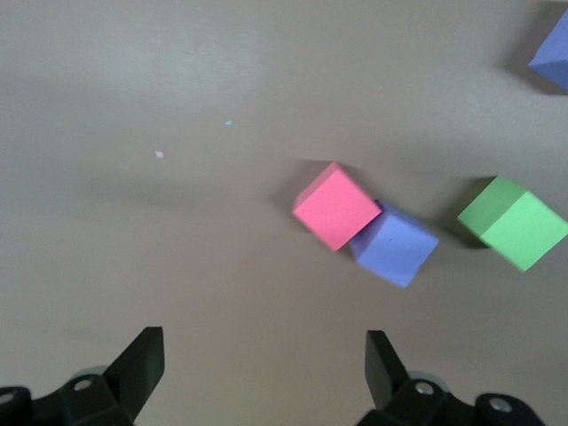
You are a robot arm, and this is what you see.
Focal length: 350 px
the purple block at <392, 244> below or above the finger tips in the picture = above
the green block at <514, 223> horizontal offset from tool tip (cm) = 22.6 right
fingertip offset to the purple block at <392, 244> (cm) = 11.3 right, 2.1 up, 17.1 forward
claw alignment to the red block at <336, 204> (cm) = 5.8 right, 5.9 up
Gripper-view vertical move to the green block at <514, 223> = up
